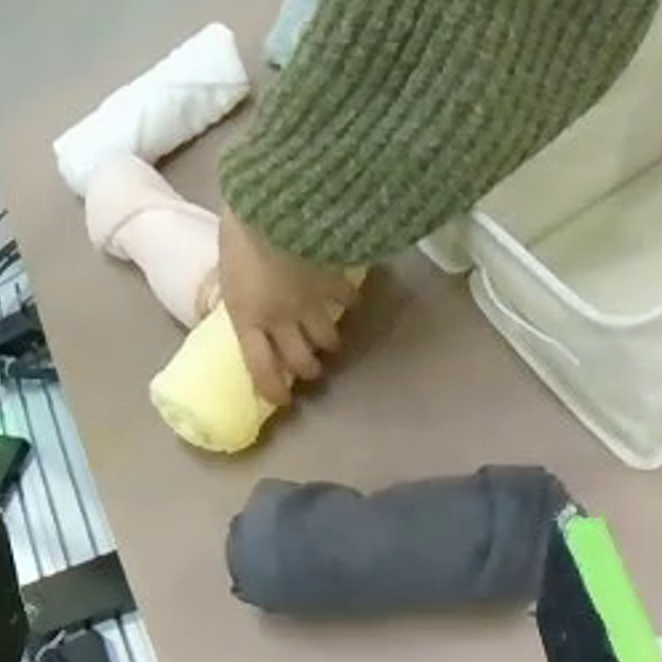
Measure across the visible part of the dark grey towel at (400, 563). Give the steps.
Actual size ≈ 7.2 cm
Opposite edges: (396, 486), (403, 609)
Size in the image = √((403 - 396)² + (609 - 486)²) = 123 px
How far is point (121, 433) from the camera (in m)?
0.757
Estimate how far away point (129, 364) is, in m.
0.810
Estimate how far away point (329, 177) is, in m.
0.520
